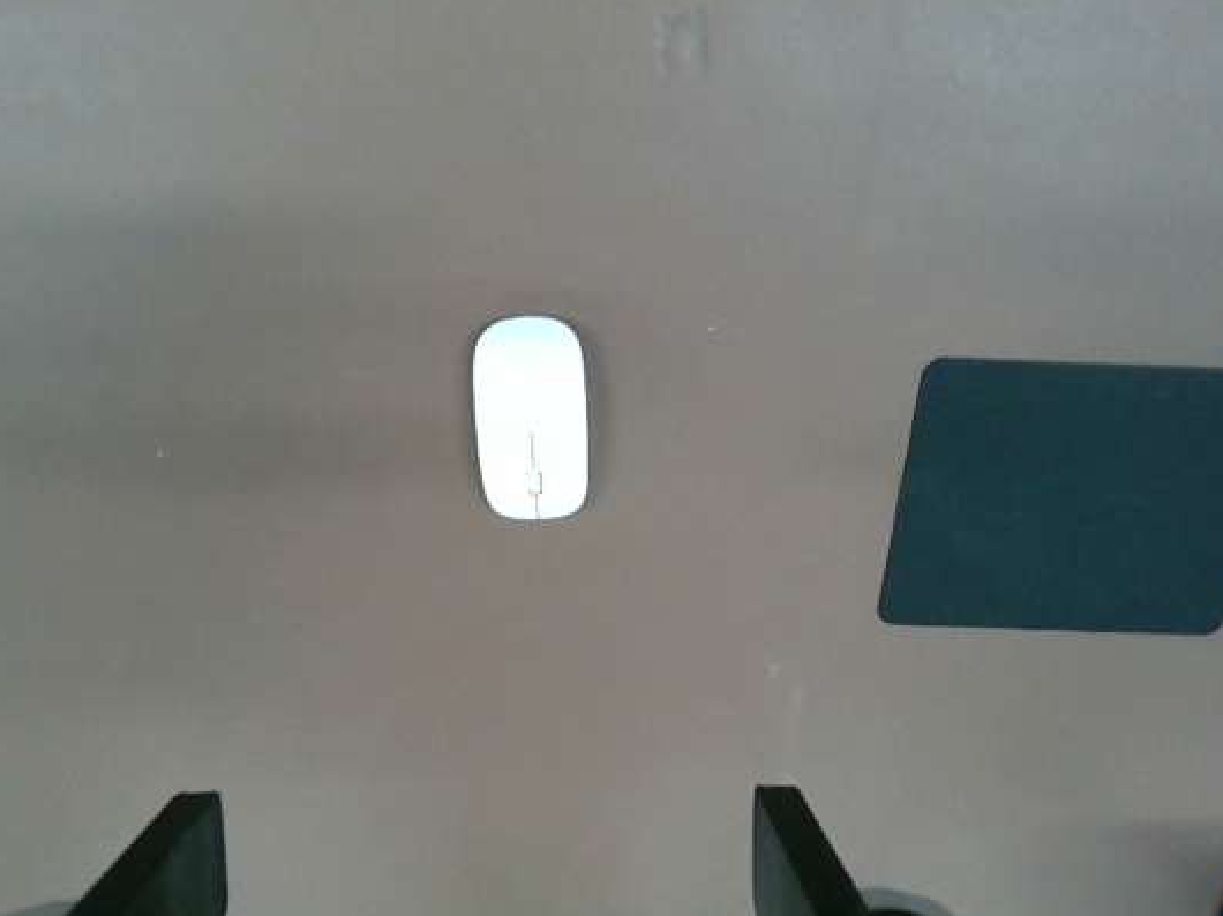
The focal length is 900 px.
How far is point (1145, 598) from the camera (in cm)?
52.1
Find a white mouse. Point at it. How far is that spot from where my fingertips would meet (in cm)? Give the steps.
Where the fingertips would meet: at (493, 804), depth ≈ 16.4 cm
White mouse: at (529, 354), depth ≈ 45.7 cm
Forward = object depth - fingertip depth = 45.7 - 16.4 = 29.3 cm
Right of the fingertips ≈ 0.0 cm
Down from the fingertips ≈ -12.0 cm
Distance = sqrt(forward^2 + right^2 + down^2) = sqrt(29.3^2 + 0.0^2 + (-12.0)^2) = 31.7 cm
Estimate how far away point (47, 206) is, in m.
0.45
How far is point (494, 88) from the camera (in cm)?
42.3
